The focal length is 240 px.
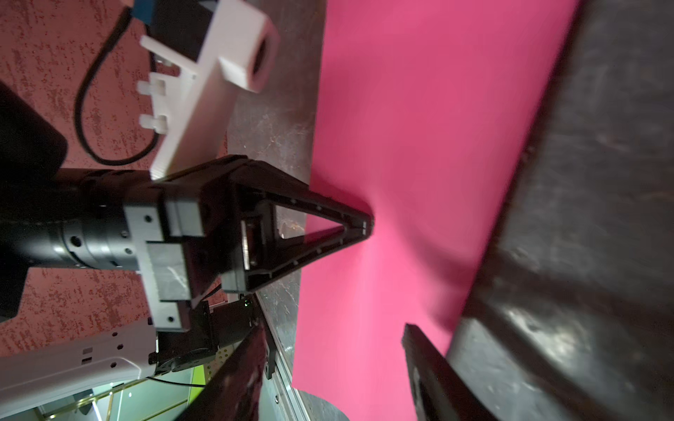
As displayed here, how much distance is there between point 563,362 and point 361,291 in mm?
92

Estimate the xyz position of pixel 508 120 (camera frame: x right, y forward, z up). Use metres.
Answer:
(0.059, 0.079, 0.027)

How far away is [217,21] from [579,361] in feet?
0.57

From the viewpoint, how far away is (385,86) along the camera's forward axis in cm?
10.7

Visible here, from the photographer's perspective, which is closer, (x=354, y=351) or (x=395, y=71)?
(x=395, y=71)

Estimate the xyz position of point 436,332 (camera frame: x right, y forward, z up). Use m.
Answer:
(0.049, 0.113, -0.056)

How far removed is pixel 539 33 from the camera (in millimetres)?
70

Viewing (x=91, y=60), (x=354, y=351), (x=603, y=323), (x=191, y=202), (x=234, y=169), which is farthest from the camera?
(x=91, y=60)

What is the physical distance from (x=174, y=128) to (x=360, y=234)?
104 millimetres

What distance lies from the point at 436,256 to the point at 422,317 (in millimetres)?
32

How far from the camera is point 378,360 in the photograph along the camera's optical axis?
0.14m

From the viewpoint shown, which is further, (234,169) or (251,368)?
(234,169)

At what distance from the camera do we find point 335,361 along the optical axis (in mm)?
177

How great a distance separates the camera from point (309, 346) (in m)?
0.18

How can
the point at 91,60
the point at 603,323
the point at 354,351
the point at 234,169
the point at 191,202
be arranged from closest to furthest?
the point at 603,323
the point at 191,202
the point at 234,169
the point at 354,351
the point at 91,60

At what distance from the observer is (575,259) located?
7.1 cm

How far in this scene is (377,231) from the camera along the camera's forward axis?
0.434ft

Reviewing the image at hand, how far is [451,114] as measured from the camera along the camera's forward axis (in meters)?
0.09

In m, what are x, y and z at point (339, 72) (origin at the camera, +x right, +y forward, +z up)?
(0.003, 0.117, 0.062)

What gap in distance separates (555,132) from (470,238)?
0.04m

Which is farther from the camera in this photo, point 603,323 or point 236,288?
point 236,288

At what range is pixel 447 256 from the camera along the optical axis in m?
0.10

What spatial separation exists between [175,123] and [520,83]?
13.6 cm
